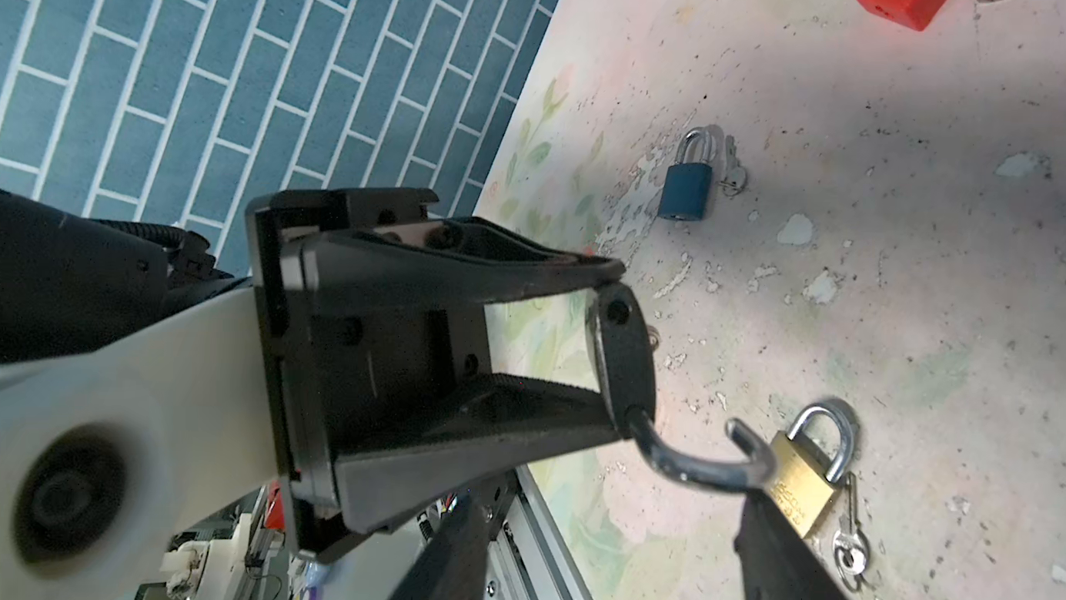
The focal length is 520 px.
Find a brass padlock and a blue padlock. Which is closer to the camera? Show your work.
Brass padlock: pixel (804, 483), depth ≈ 23.4 cm
Blue padlock: pixel (686, 178), depth ≈ 35.2 cm
Depths: 23.4 < 35.2
Answer: brass padlock
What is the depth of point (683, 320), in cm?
33.5
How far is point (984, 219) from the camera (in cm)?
21.6
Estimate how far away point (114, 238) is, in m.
0.173
